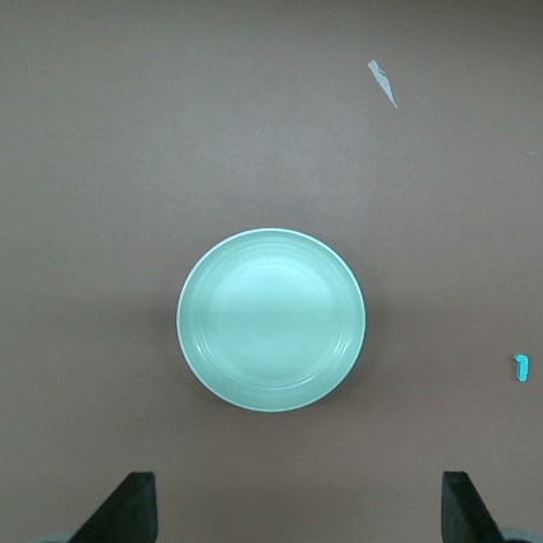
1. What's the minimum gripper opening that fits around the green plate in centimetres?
roughly 19.7 cm
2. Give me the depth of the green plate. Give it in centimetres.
roughly 53.6 cm
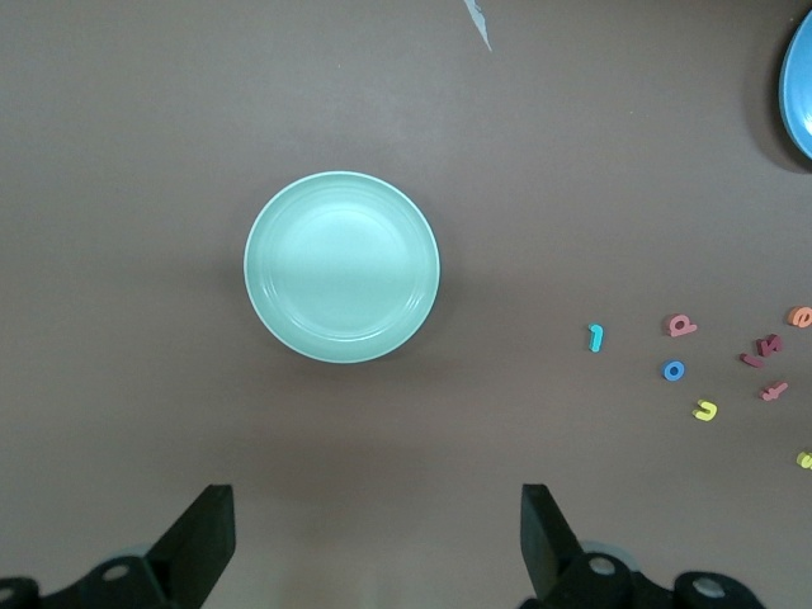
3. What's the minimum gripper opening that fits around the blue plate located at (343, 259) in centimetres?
roughly 19.6 cm
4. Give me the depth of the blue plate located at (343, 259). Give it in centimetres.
roughly 51.7 cm
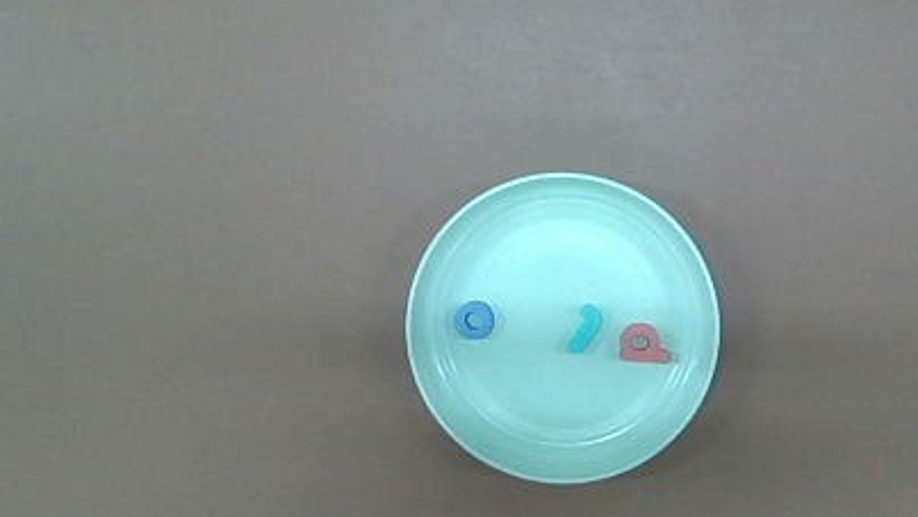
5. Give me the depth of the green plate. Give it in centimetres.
roughly 57.5 cm
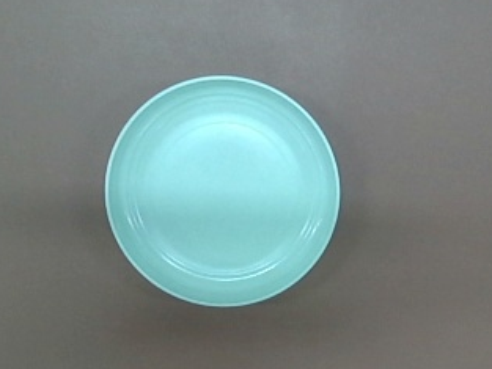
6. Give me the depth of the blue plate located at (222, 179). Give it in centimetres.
roughly 53.3 cm
